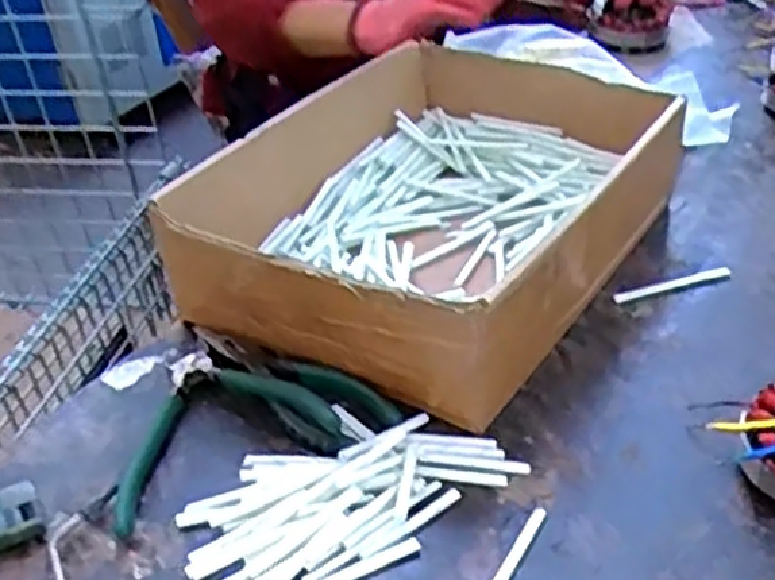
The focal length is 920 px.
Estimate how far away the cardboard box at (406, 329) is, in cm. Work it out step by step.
Endpoints: (169, 183), (563, 336)
Actual span: about 29.7 cm
Apparent span = sqrt((563 - 169)^2 + (336 - 183)^2) = 423 px
Distance = focal length * actual span / apparent span = 920 * 29.7 / 423 = 64.6 cm
